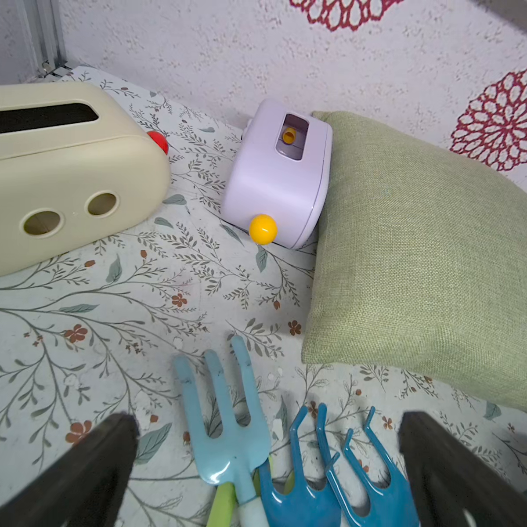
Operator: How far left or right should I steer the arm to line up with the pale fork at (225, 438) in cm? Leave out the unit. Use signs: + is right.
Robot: -3.9
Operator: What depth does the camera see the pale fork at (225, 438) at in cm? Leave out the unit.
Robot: 22.6
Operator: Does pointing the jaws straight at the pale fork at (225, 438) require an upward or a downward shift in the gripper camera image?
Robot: down
